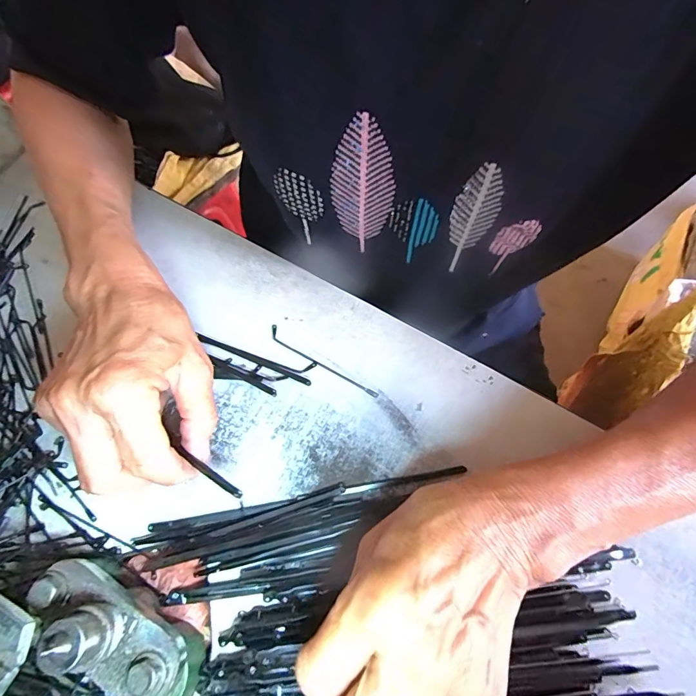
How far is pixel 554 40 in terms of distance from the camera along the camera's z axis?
0.15 metres

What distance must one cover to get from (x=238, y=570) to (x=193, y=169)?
62.6cm

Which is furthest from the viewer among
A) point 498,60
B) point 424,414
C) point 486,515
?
point 424,414

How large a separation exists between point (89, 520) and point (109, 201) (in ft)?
0.63

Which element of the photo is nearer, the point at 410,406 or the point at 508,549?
the point at 508,549

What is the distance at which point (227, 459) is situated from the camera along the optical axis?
0.825 feet

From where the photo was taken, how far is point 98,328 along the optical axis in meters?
0.21

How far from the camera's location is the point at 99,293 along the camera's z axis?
0.23 metres

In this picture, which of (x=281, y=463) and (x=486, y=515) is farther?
(x=281, y=463)

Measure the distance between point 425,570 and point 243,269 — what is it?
23.3 centimetres

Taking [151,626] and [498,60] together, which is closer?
[498,60]

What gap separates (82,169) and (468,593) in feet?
1.02

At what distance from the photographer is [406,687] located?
145 mm

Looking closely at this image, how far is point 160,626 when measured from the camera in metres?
0.19

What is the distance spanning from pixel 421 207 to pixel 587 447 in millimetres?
150

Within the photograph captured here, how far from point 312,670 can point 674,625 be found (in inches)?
7.57

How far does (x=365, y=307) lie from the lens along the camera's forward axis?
29.3 cm

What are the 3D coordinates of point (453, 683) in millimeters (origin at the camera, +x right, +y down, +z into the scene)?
(38, 120, 146)

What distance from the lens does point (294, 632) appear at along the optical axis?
0.21 metres

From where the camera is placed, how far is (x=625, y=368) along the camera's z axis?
428 mm

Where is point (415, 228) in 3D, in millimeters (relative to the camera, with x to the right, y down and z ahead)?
(40, -70, 241)

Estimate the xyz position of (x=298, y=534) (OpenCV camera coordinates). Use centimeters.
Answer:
(-2.8, 10.4, 22.9)

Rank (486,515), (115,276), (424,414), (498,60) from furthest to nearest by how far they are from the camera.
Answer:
1. (424,414)
2. (115,276)
3. (486,515)
4. (498,60)
